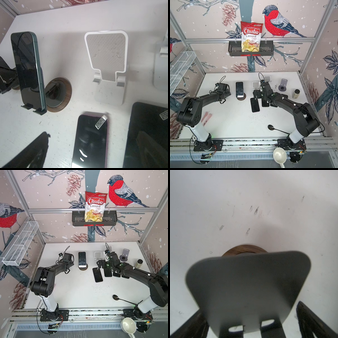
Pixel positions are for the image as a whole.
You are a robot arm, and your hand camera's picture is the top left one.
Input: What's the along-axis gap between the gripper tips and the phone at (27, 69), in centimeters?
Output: about 12.0 centimeters
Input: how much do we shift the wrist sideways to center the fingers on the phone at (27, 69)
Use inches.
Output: left 5.2 inches
